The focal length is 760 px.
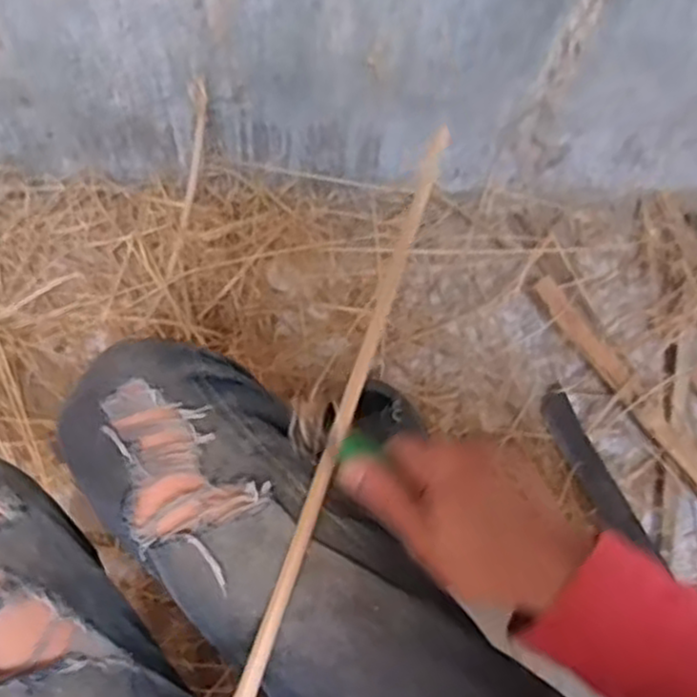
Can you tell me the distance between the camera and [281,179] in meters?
1.066

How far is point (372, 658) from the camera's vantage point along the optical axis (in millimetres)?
411

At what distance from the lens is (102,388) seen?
0.442m

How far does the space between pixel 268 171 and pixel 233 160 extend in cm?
5.5

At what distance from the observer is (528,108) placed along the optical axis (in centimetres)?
100.3

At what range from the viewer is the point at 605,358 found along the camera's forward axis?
3.182 feet

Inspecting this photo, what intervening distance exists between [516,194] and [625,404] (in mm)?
334

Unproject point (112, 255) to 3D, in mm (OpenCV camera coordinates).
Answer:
(-322, -113, 1040)

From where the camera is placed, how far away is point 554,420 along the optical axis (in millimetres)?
958

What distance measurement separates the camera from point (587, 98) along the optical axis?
0.980 m

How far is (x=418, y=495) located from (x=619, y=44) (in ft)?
2.196

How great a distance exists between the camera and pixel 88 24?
86.5cm

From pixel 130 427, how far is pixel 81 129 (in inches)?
26.12

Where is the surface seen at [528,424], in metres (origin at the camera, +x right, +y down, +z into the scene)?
(0.217, 0.105, 0.953)

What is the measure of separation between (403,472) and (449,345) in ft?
1.857

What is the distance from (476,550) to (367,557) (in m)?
0.063

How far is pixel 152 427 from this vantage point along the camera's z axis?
0.426 m

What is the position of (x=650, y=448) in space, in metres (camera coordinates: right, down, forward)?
(0.356, 0.131, 0.931)
